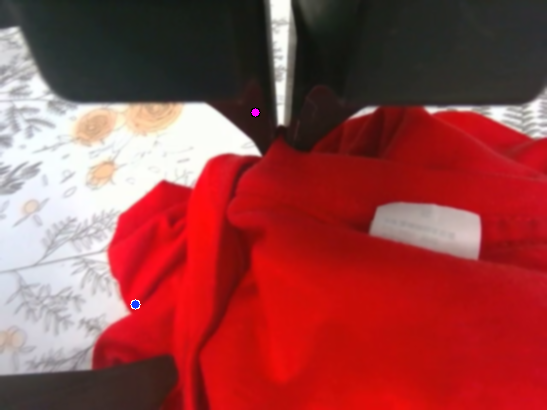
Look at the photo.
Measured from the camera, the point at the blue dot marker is 0.141 m away.
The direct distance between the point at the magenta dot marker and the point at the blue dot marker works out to 0.104 m.
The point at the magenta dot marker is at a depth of 0.083 m.
